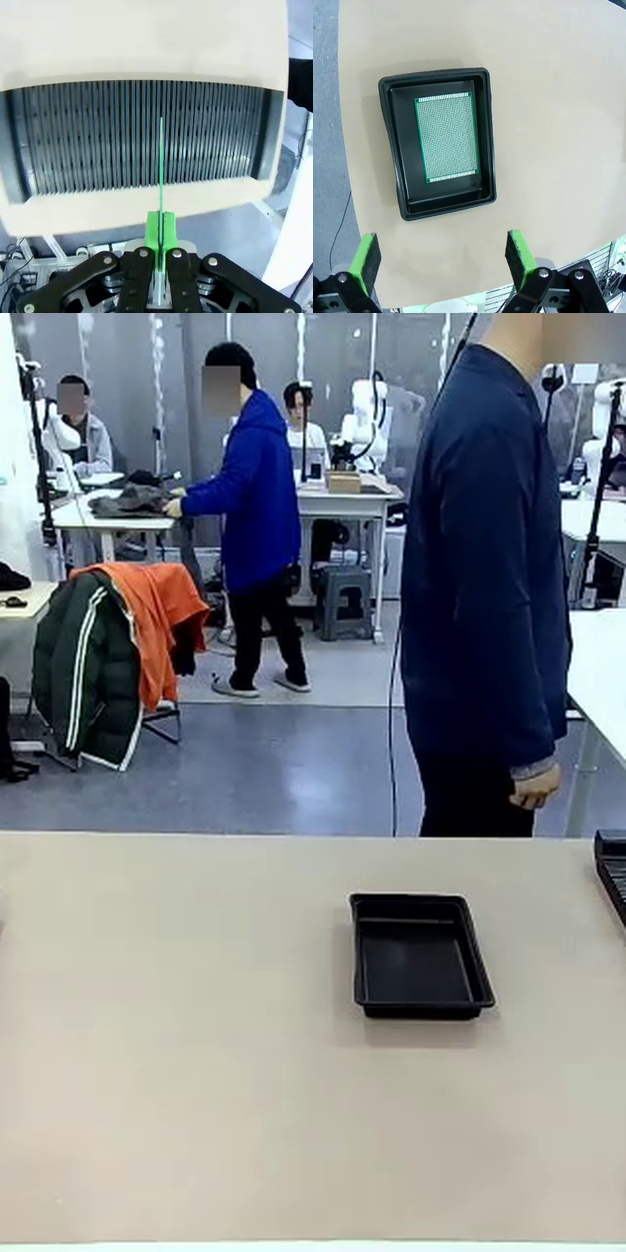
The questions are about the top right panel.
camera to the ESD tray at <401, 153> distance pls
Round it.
32 cm.

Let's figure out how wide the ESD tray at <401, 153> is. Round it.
13 cm.

